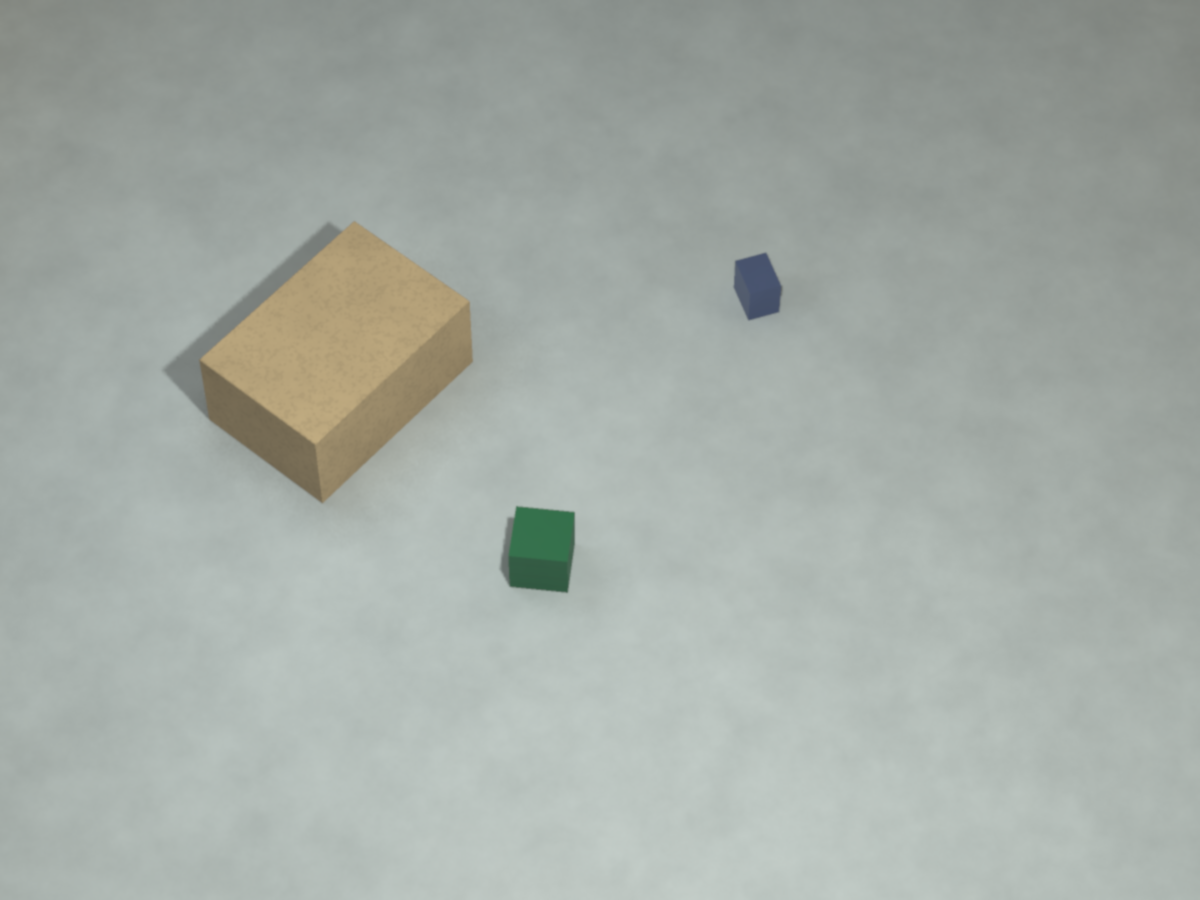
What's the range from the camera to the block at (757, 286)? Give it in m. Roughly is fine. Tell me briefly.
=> Looks like 3.1 metres.
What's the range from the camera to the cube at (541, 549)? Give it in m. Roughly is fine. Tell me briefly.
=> Looks like 2.9 metres.
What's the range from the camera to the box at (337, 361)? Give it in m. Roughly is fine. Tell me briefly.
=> Looks like 2.9 metres.
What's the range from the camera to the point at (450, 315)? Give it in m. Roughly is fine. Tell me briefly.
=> Looks like 3.0 metres.
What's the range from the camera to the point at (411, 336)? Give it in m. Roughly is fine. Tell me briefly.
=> Looks like 3.0 metres.
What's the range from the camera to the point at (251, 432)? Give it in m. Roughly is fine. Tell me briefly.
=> Looks like 3.0 metres.
